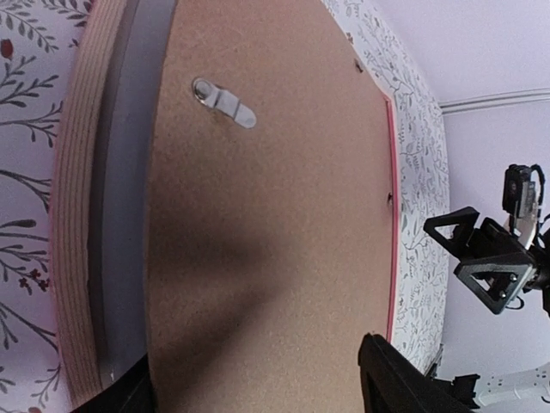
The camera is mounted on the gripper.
Side offset from my fingertips to the metal turn clip at [215, 98]? I need it in mm. -> Left: 24 mm
vertical gripper-frame offset to the metal turn clip at [215, 98]? I need it in mm. -> Up: 77 mm
Range to the metal turn clip at [215, 98]? I need it in mm. -> 113 mm
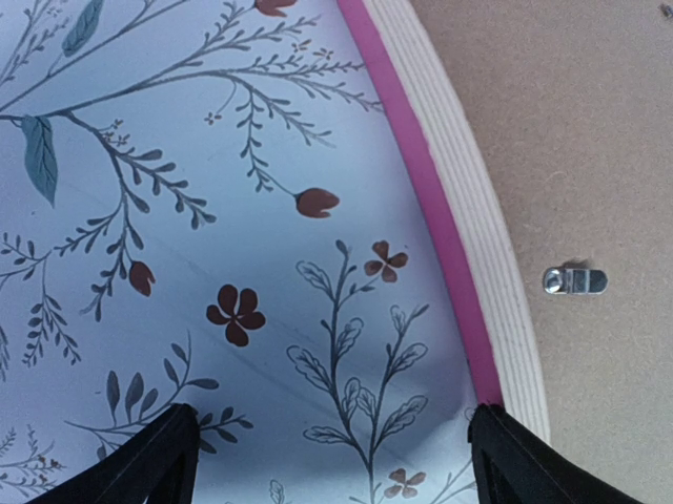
Side offset from my fingertips to the small metal clip at [562, 280]? I need it in mm. -> Right: 74 mm
vertical gripper-frame offset to the small metal clip at [562, 280]? I need it in mm. -> Up: 34 mm
Range to the small metal clip at [562, 280]? I need it in mm. -> 100 mm
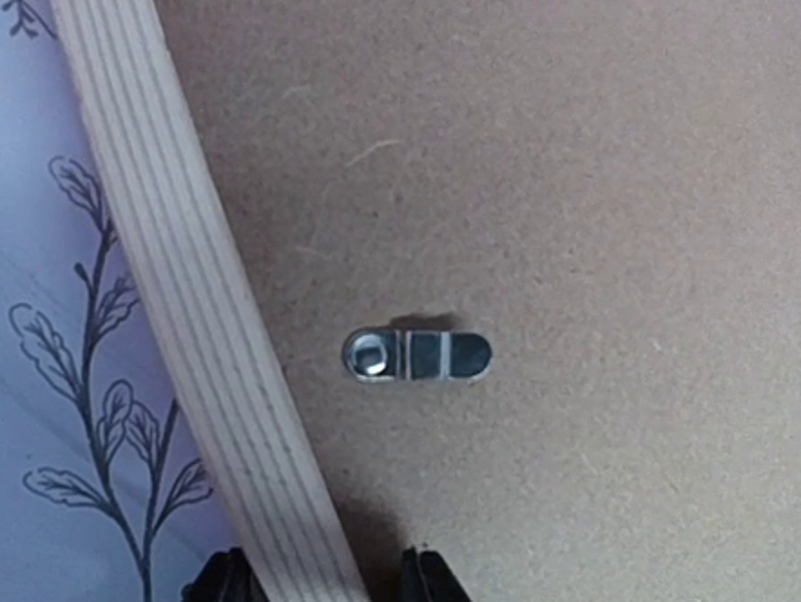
Side offset from my fingertips to the small metal clip at [376, 354]? I need it in mm. -> Right: 9 mm
vertical gripper-frame offset to the small metal clip at [376, 354]? I need it in mm. -> Up: 27 mm
Range to the small metal clip at [376, 354]? I need it in mm. -> 107 mm
